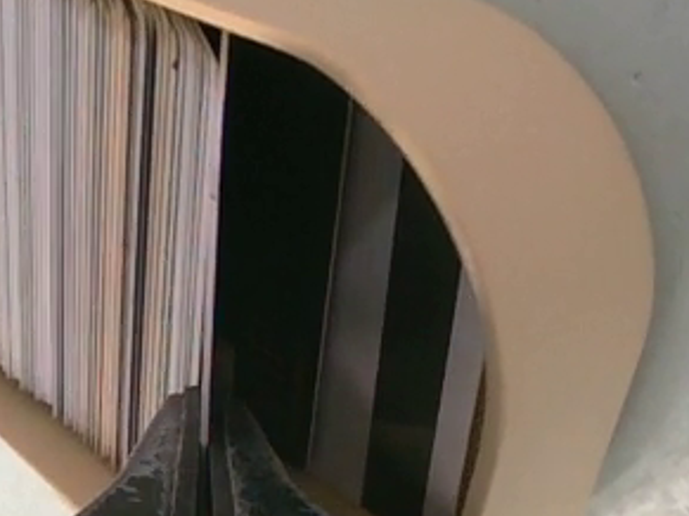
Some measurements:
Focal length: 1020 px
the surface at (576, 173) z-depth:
5 inches.
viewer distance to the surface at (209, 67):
5 inches.
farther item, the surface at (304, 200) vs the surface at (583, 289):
The surface at (304, 200).
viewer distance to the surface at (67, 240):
7 inches.
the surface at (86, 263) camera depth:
7 inches.
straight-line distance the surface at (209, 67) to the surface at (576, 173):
2 inches.
